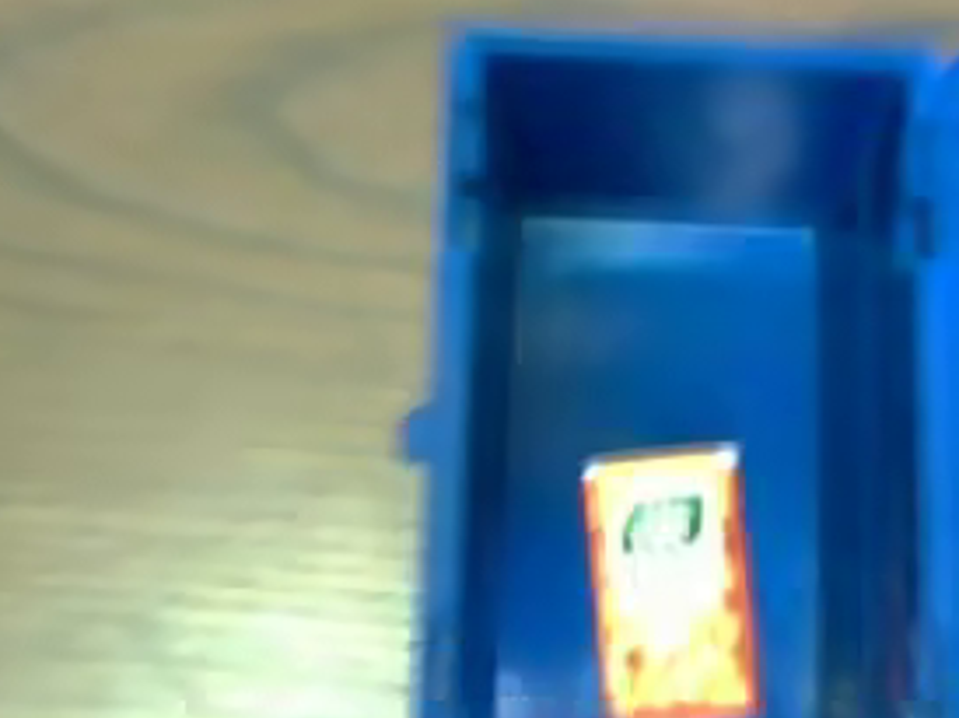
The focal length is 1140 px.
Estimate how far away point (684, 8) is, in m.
0.320
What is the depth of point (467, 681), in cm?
22.7
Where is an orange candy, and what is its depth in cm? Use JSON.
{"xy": [670, 590], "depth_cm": 26.3}
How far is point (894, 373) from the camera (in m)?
0.230
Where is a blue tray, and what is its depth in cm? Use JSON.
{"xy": [922, 155], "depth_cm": 22.5}
